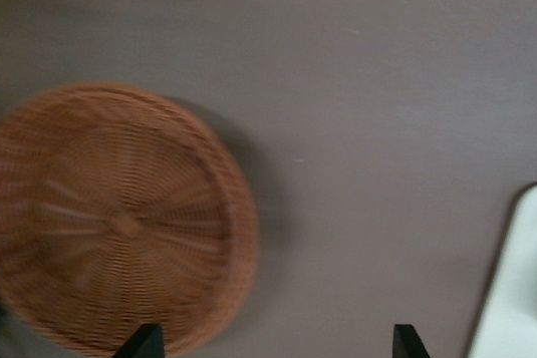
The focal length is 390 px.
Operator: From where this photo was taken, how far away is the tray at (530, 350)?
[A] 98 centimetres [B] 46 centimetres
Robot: [B]
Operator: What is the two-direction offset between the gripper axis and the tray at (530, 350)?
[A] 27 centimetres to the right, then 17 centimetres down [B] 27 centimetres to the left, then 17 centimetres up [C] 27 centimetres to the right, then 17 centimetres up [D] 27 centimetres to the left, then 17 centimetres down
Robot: [A]
